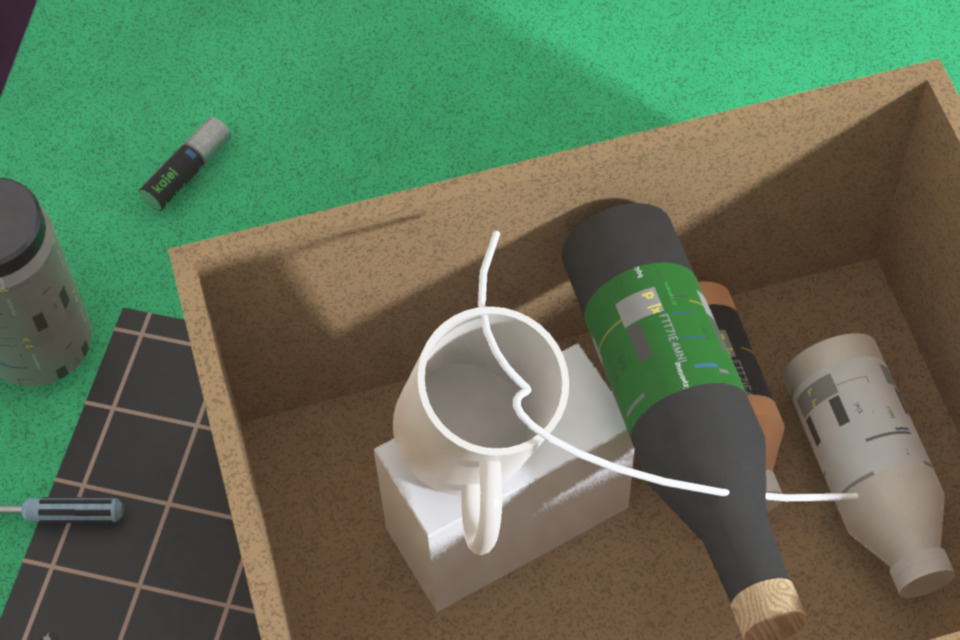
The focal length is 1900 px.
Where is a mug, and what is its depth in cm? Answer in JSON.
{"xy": [478, 411], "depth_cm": 93.3}
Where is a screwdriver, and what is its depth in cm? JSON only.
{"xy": [68, 509], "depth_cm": 102.3}
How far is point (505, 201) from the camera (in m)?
0.947
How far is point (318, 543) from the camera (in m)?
1.020
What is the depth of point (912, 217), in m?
1.030
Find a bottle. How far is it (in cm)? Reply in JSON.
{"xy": [872, 458], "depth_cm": 98.0}
